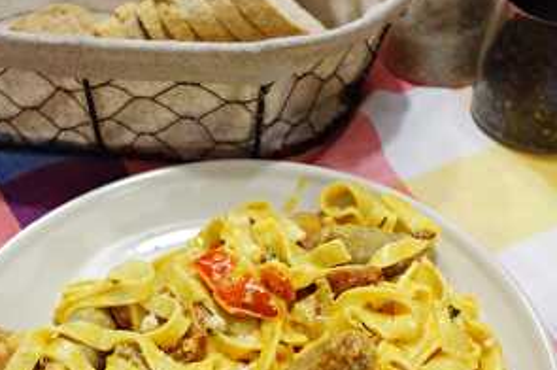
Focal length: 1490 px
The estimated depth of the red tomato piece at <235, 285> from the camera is 61.7 cm.
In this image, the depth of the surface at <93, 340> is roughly 59.4 cm.
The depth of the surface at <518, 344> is 59.5 cm.
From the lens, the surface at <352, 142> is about 72.1 cm away.
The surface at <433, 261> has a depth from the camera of 63.0 cm.
